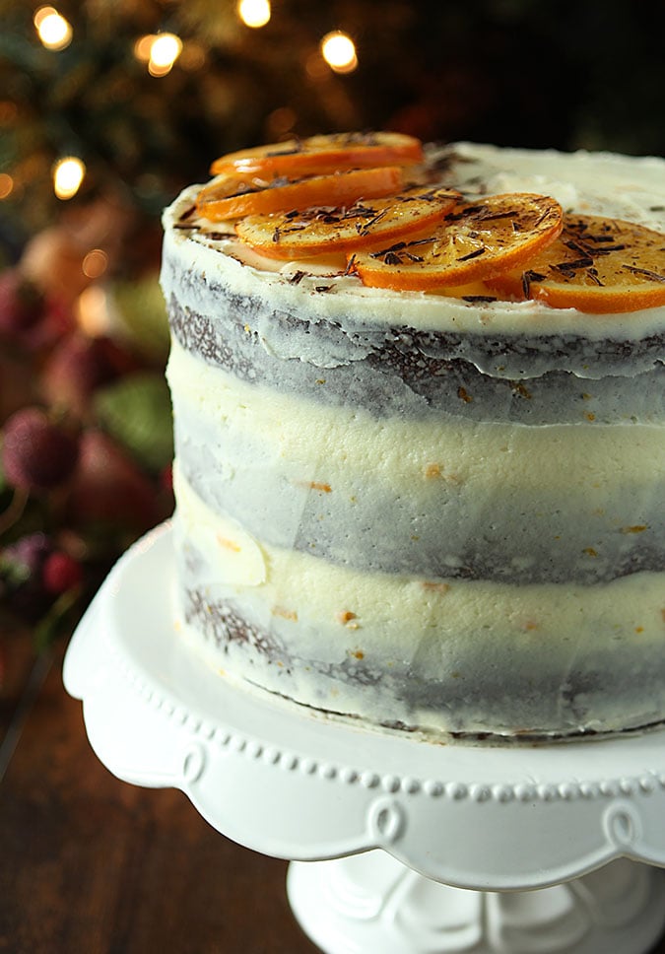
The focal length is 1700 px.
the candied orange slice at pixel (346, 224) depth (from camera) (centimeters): 49.5
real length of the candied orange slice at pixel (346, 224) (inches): 2.5
